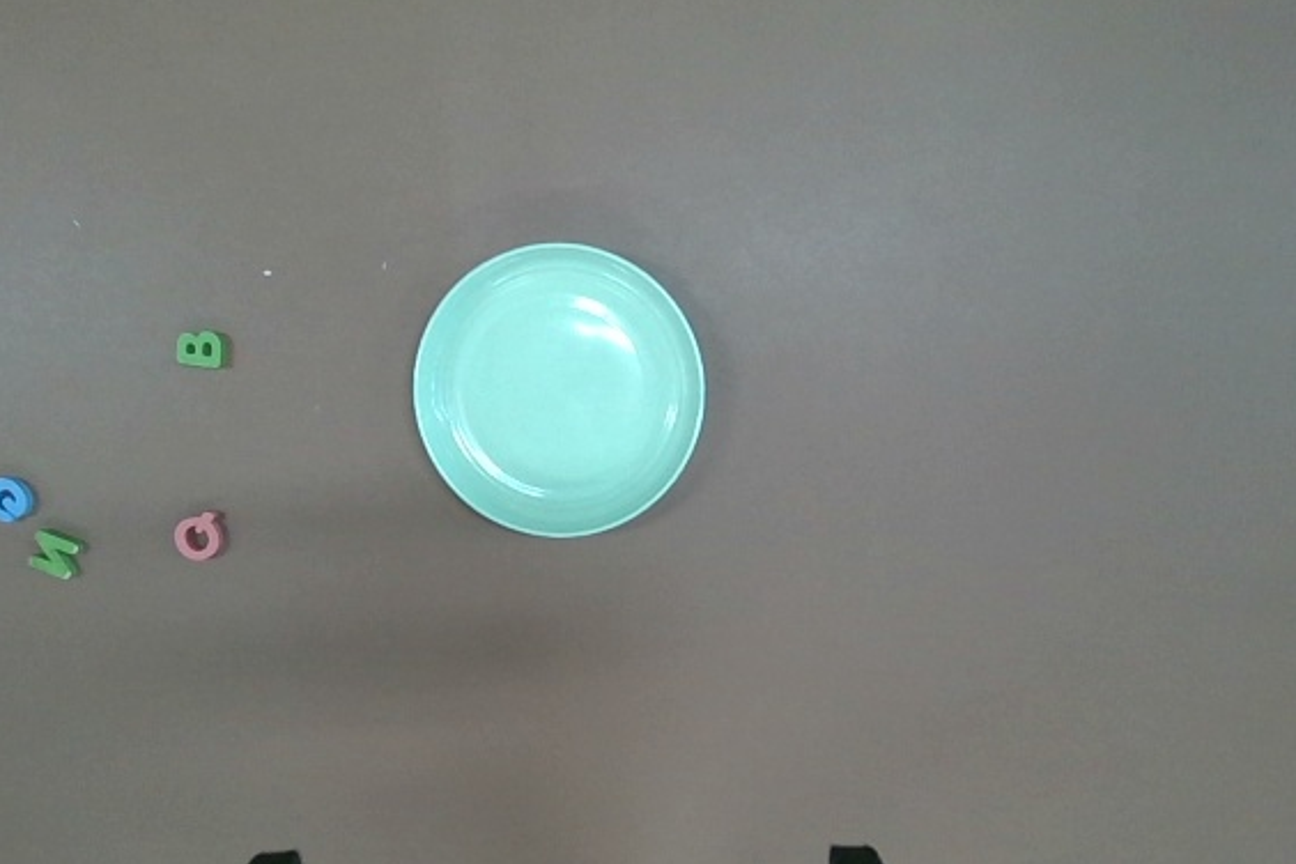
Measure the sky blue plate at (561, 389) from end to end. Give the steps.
Physical span ≈ 19.8 cm
Edges: (559, 244), (559, 536)
Span in the image = 536 - 244 = 292 px
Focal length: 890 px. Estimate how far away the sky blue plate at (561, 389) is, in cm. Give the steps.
Distance = focal length * physical span / span in the image = 890 * 19.8 / 292 = 60.3 cm
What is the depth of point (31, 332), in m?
0.62
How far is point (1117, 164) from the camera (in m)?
0.59
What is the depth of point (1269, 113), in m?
0.58
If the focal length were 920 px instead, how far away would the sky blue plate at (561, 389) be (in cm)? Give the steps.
Distance = focal length * physical span / span in the image = 920 * 19.8 / 292 = 62.4 cm
